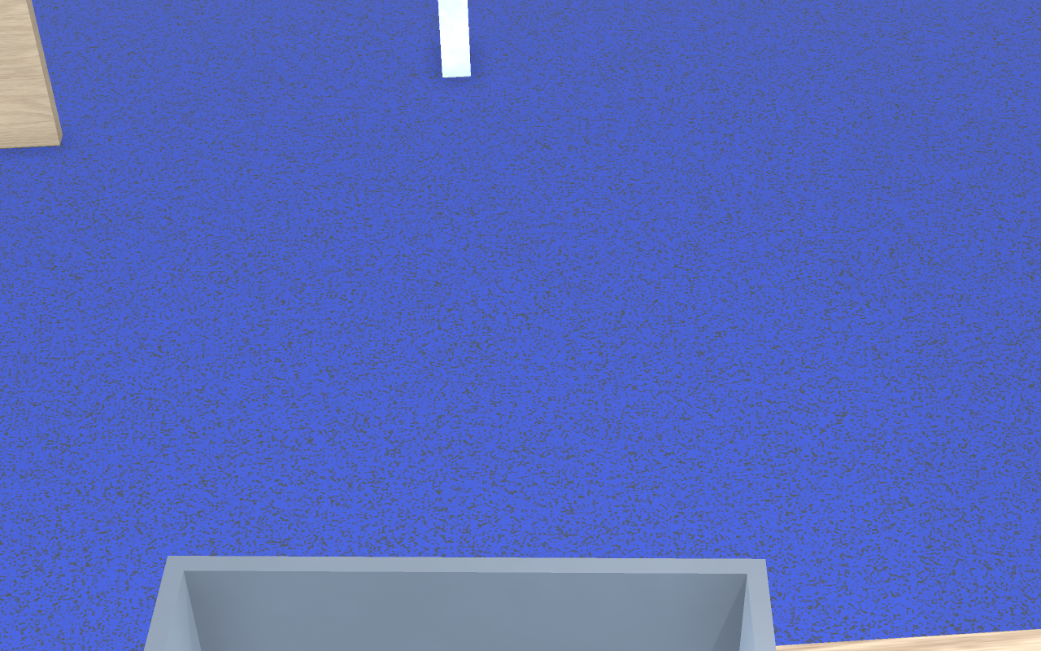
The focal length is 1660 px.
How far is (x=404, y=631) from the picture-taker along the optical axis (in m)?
0.855

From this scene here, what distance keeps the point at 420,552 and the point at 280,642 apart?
3.957ft

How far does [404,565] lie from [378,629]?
4.7 centimetres

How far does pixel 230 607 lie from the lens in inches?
33.32

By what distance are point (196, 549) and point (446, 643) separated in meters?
1.273

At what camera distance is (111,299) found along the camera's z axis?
2.463 m

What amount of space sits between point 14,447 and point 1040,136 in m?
1.694

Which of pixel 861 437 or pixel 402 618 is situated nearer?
pixel 402 618

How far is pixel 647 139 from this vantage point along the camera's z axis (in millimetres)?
2765

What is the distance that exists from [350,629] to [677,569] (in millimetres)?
172

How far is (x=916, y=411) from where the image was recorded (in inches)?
88.30

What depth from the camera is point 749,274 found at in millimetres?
2480

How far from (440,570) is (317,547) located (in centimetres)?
127.5

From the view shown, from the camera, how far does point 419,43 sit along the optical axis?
9.917ft

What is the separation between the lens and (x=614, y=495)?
213.2 cm

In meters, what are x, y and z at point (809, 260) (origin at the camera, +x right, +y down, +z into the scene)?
(0.436, -0.097, 2.503)

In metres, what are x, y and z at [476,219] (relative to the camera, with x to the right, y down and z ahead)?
(-0.068, -0.166, 2.601)

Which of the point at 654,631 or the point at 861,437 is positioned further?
the point at 861,437

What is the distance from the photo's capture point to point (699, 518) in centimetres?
209.8

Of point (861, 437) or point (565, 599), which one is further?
point (861, 437)

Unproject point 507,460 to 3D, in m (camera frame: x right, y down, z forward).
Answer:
(-0.018, 0.178, 2.185)
